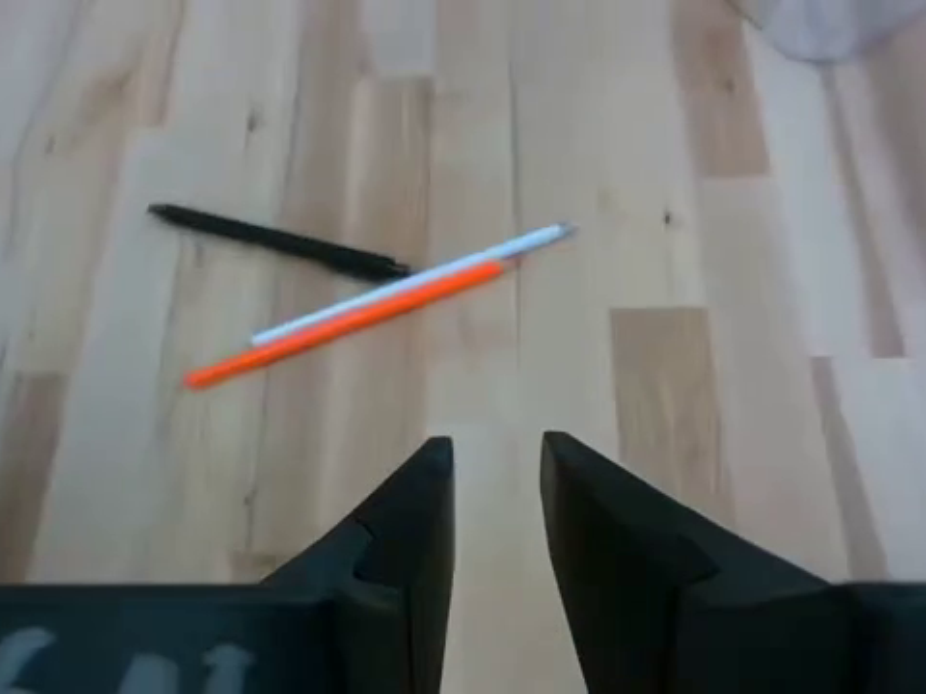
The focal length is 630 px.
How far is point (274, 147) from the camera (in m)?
0.349
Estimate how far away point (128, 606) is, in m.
0.035
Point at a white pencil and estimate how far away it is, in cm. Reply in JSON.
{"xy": [548, 234], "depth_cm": 31.6}
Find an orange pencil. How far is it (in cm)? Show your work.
Position in the image: (479, 272)
Edge pixels: (186, 384), (501, 264)
Span in pixels = sqrt((501 - 186)**2 + (384 - 264)**2) = 337 px
True span ~ 16.4 cm
Depth = focal length * true span / span in pixels = 630 * 16.4 / 337 = 30.7 cm
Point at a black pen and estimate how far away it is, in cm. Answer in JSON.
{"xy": [367, 266], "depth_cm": 31.4}
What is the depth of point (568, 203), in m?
0.325
